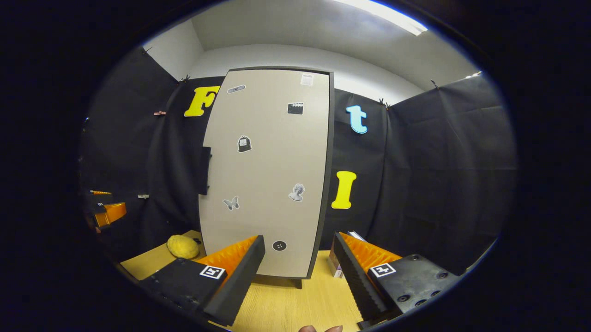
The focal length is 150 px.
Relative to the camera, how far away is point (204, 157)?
0.347m

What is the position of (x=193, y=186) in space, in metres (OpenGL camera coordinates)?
(-0.631, -0.113, -0.744)

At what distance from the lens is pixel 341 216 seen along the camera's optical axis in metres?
1.043

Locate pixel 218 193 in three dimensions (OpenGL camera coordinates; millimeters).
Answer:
(-214, -75, -360)

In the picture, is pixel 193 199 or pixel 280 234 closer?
pixel 280 234

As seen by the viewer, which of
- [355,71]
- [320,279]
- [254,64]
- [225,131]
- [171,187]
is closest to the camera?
[225,131]

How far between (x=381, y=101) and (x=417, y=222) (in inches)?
49.03

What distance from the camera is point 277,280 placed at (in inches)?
19.48

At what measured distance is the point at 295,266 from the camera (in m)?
0.383

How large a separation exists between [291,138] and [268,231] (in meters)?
0.296

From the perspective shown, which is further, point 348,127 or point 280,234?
point 348,127

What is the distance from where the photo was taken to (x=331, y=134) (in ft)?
1.313

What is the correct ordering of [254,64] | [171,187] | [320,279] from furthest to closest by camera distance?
[254,64] > [171,187] > [320,279]

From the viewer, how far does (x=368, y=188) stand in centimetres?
107.6

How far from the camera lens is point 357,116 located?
106.9 cm

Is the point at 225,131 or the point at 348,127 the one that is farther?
the point at 348,127

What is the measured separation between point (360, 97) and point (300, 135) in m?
1.104

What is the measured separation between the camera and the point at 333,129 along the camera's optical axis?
402 millimetres

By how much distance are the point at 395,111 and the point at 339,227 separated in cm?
122.9

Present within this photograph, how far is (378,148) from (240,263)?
128.5 centimetres

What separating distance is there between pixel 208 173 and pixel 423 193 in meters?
1.148

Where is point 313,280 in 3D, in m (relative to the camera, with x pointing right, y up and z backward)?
(0.077, -0.574, -0.494)

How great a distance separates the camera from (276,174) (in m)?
0.381
